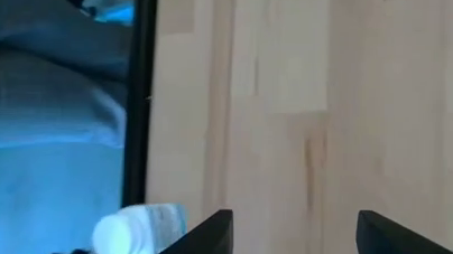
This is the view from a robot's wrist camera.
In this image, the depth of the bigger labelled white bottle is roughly 0.286m.
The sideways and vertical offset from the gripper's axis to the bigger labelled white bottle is 0.114m to the left and 0.098m down.
